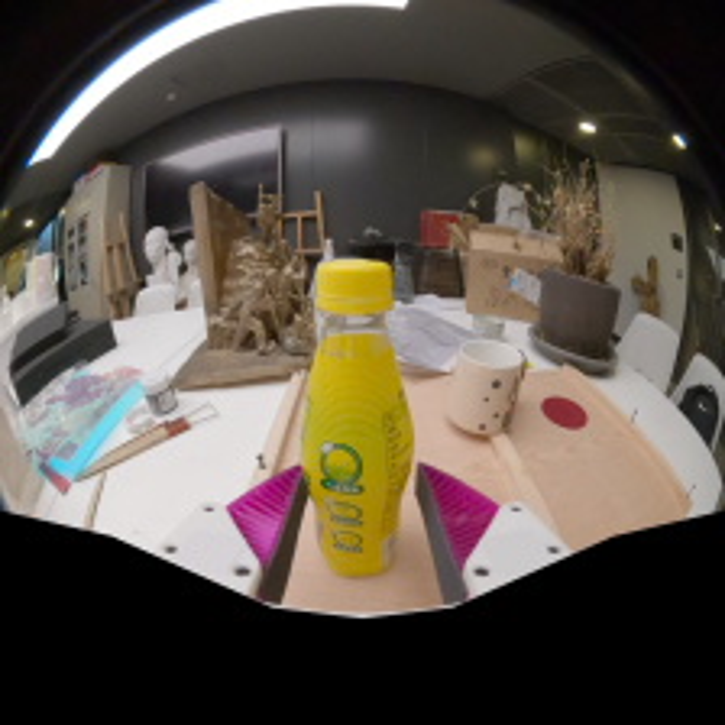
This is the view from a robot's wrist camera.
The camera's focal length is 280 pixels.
### What's the depth of the spot at (279, 169) in this frame, in centimeters?
191.1 centimeters.

### What depth does the camera see the spot at (124, 370) at, in centimeters?
44.6 centimeters.

### how far is it the spot at (574, 506) to the spot at (224, 373)
[centimeters]
54.4 centimeters.

### What's the spatial distance between the spot at (124, 370) and the spot at (279, 169), in centimeters?
220.8 centimeters.

### How much farther from the viewer is the spot at (415, 263) than the spot at (574, 506), in centimeters?
190.2 centimeters.

### the spot at (522, 211) further than 100 centimeters from cam
Reply YES or NO.
YES.

### Find the depth of the spot at (432, 367). [centimeters]
49.4 centimeters.

